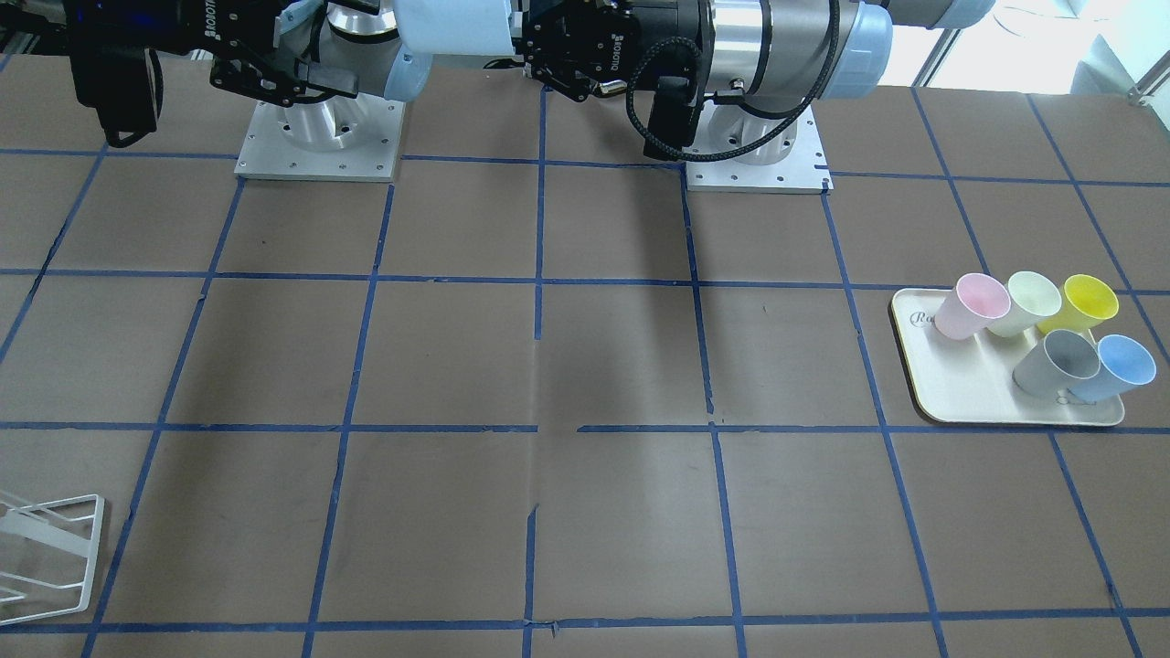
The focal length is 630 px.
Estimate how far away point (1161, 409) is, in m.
0.90
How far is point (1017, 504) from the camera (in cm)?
83.1
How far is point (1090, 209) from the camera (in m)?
1.09
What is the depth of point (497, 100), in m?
1.16
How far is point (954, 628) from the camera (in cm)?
75.1
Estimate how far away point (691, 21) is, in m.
0.50
